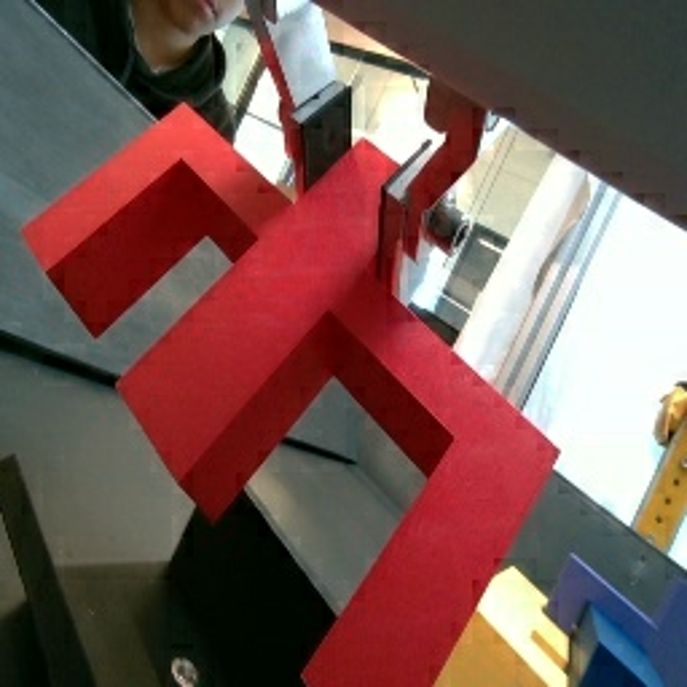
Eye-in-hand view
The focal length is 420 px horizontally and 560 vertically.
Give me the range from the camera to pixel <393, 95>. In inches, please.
128.7
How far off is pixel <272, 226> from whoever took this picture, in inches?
5.0
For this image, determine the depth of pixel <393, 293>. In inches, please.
4.9
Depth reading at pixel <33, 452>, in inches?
7.6
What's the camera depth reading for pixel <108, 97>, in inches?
13.7
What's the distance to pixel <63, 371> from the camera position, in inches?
10.5
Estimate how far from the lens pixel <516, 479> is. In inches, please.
3.7
